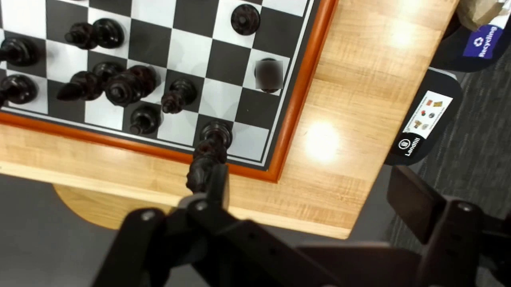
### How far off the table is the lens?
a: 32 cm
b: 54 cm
a: 32 cm

